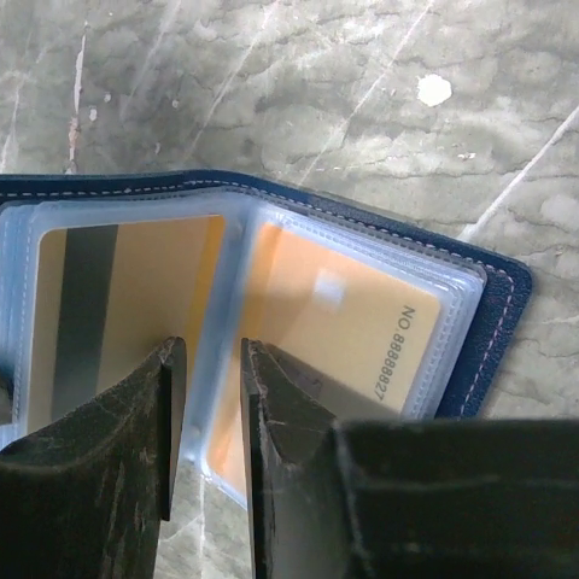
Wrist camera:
How far are the gripper fingertips from the card holder located at 214,258? Answer in centimetres. Tell me briefly.
=> Something like 2.7 centimeters.
